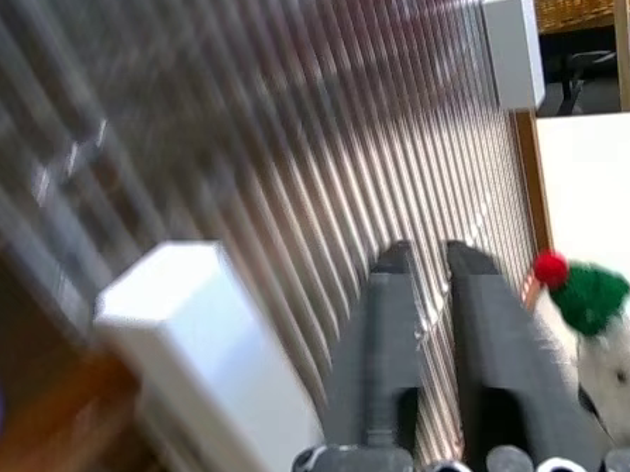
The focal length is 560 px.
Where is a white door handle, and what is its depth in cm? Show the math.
Location: (210, 343)
Endpoints: (171, 413), (271, 328)
Size in pixels = sqrt((271 - 171)^2 + (413 - 328)^2) = 131 px
Actual size: about 2.7 cm
Distance = focal length * actual size / size in pixels = 560 * 2.7 / 131 = 11.5 cm
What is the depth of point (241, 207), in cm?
14.6
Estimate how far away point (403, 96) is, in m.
0.215
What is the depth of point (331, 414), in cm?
7.2
